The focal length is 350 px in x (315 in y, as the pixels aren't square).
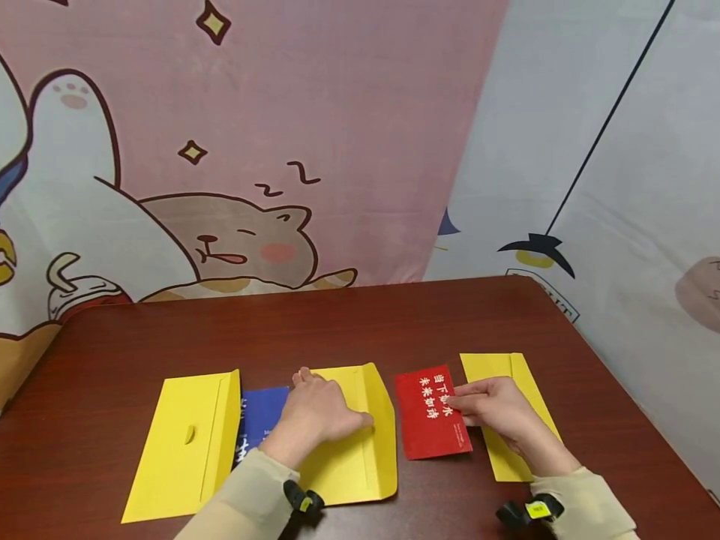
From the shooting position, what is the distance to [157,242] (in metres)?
0.628

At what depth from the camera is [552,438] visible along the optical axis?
423mm

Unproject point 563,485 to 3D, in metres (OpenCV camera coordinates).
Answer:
(0.218, 0.256, 0.388)

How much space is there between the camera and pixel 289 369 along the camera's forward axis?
23.90 inches

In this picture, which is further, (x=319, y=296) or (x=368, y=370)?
(x=319, y=296)

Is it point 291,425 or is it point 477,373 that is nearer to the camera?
point 291,425

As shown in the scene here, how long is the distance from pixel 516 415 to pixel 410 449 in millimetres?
153

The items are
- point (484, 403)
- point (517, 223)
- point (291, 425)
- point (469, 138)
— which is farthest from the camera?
point (517, 223)

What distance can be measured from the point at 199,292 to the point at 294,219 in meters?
0.307

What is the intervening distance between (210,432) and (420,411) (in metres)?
0.320

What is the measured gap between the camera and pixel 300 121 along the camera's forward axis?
1.621 feet

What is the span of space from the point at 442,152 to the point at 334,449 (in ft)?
1.711

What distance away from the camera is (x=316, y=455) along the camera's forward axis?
0.491 metres

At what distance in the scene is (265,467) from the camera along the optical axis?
373 mm

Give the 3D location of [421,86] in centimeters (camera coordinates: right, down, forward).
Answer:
(8.4, -27.8, 48.9)

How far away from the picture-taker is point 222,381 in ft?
1.932

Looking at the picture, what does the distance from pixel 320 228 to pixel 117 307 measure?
0.484 m

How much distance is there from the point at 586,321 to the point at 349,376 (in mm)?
469

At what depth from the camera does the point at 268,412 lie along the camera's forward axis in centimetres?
55.4

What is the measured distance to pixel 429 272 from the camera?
2.588ft

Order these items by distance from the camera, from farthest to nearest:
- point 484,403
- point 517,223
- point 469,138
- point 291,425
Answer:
point 517,223
point 469,138
point 484,403
point 291,425

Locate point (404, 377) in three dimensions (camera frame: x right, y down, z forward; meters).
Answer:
(0.073, 0.199, 0.591)
